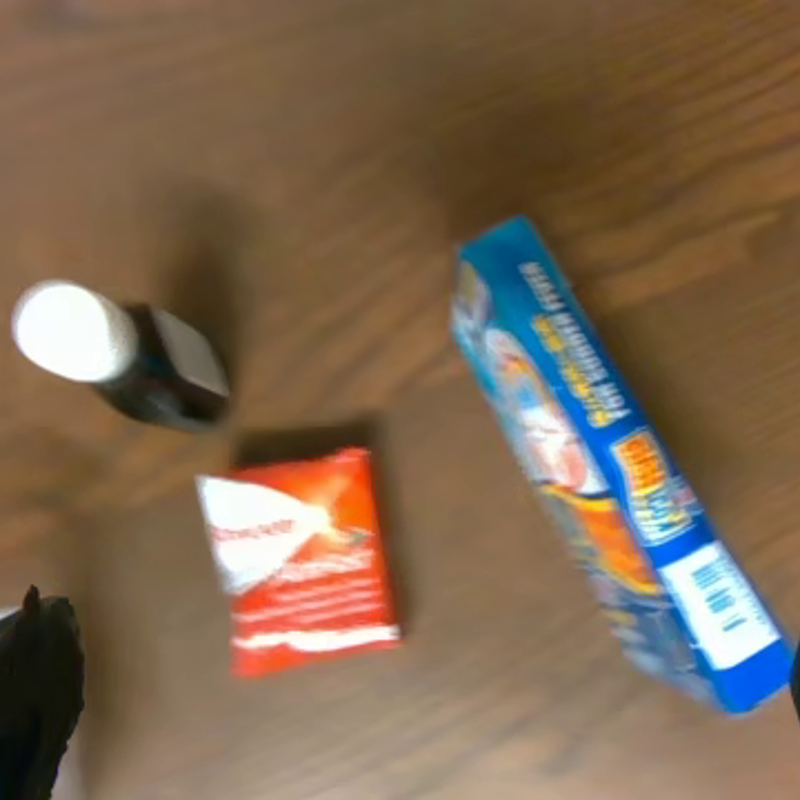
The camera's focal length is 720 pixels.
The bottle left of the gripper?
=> yep
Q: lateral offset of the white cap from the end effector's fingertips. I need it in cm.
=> 12.2 left
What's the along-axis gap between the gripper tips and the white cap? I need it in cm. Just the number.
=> 15.6
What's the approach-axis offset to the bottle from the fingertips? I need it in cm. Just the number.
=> 16.4
